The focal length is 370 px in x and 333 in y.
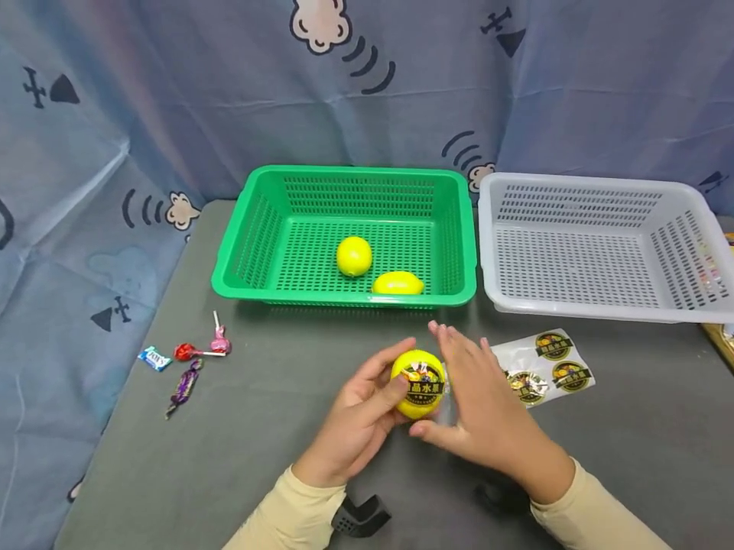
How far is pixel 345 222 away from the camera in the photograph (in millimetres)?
676

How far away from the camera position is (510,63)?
0.445 meters

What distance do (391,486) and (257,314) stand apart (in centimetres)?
33.0

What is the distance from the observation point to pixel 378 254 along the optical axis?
62.7 centimetres

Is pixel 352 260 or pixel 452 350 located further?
pixel 352 260

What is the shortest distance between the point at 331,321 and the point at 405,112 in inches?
14.49

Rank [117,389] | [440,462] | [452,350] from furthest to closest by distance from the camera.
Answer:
[117,389] > [440,462] > [452,350]

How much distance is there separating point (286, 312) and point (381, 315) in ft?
0.485

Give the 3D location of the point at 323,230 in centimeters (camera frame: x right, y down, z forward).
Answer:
(-7.7, -8.8, 66.7)

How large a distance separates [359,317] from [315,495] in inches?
10.91

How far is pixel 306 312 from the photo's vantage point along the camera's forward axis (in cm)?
58.6

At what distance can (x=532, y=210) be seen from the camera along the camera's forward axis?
23.38 inches

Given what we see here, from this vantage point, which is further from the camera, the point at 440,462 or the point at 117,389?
the point at 117,389

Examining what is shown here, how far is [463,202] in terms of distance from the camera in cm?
53.9

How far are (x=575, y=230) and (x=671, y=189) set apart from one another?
16.1 cm

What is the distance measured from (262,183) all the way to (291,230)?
10.1 cm

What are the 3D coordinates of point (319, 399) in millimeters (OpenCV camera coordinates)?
(-65, 189, 510)

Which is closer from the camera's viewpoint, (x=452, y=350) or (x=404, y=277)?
(x=452, y=350)

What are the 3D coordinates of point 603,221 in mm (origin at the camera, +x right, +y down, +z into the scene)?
(406, -102, 597)

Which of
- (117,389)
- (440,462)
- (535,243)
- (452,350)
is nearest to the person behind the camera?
(452,350)

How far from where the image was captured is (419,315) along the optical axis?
1.858ft

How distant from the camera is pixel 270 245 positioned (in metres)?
0.631

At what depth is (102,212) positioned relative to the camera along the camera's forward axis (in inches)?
20.60
